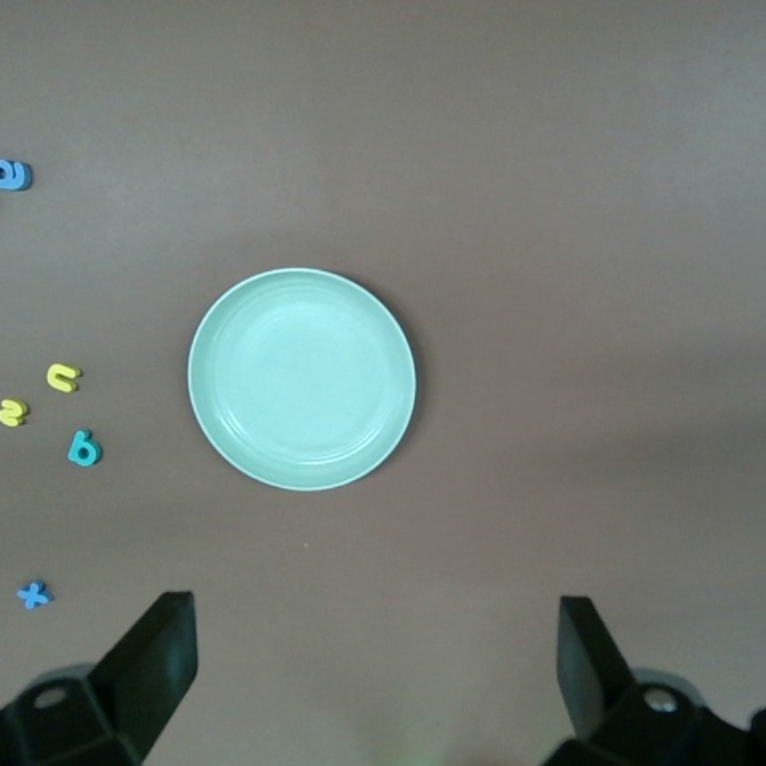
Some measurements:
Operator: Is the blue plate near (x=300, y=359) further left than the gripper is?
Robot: yep
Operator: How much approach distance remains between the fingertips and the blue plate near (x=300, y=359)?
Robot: about 0.398 meters
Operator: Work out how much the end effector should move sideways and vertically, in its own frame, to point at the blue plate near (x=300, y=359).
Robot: 0.096 meters to the left, 0.037 meters up
